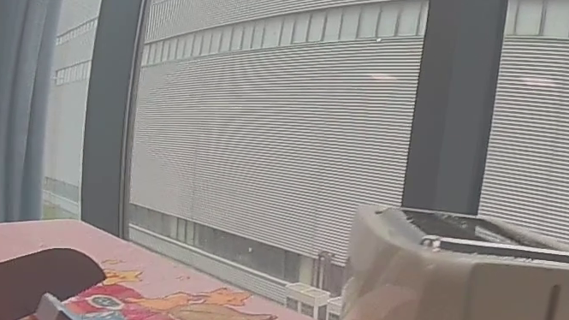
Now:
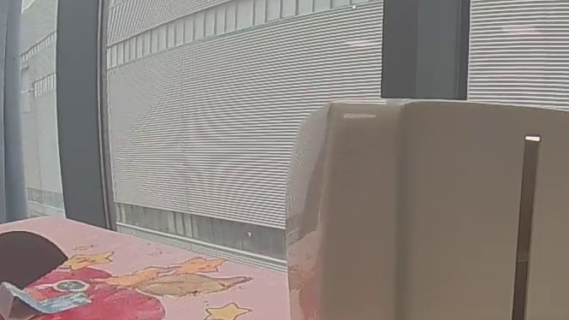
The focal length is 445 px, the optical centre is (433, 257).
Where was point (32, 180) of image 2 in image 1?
[49, 169]
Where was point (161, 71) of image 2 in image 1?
[188, 79]
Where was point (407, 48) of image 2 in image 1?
[434, 92]
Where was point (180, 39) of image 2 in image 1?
[210, 51]
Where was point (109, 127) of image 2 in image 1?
[131, 126]
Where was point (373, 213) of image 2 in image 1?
out of view
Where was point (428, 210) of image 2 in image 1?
out of view
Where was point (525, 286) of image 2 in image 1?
out of view
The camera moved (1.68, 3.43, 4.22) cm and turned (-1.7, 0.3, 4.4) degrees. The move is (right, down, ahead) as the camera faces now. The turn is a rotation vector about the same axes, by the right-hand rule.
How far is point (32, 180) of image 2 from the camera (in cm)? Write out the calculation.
Same point in image 1: (49, 169)
Lens distortion: too large to triangulate
Estimated depth ~ 171.8 cm
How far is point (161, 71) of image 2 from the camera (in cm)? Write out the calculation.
Same point in image 1: (188, 79)
Lens distortion: too large to triangulate
Estimated depth ~ 114.2 cm
